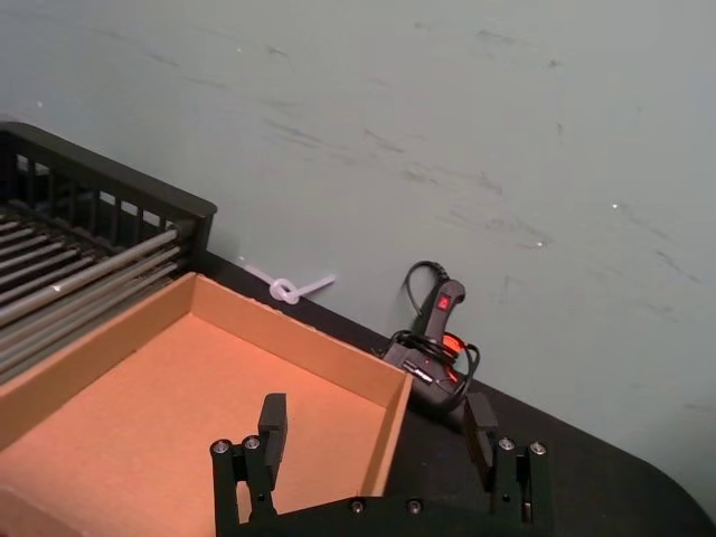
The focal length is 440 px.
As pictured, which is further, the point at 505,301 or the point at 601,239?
the point at 505,301

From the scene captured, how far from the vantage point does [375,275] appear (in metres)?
0.430

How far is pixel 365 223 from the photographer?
16.27 inches

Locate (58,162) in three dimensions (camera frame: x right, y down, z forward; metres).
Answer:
(-0.258, -0.096, 0.372)

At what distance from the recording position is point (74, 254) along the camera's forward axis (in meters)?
0.384

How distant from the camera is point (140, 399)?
0.290m

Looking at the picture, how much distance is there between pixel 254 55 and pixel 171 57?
9.2 centimetres

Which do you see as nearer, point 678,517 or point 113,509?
point 113,509

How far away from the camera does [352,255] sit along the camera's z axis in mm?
430

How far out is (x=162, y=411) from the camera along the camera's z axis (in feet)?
0.944

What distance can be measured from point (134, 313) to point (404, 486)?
220 millimetres

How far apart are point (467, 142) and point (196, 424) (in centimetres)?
29.2

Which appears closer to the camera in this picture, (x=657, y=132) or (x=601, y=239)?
(x=657, y=132)

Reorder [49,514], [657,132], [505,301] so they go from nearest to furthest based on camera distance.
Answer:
1. [49,514]
2. [657,132]
3. [505,301]

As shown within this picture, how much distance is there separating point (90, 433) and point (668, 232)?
420mm

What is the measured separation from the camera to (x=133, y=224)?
1.278 feet

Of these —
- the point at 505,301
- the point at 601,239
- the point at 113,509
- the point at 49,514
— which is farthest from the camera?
the point at 505,301

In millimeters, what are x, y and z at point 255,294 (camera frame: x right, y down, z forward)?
(-105, 20, 443)

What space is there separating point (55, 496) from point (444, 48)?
0.381 meters

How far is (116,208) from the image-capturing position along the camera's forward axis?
0.374 metres

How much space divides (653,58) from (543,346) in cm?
23.7

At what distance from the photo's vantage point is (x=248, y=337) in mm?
373

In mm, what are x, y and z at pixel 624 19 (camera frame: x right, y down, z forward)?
(178, -172, 294)
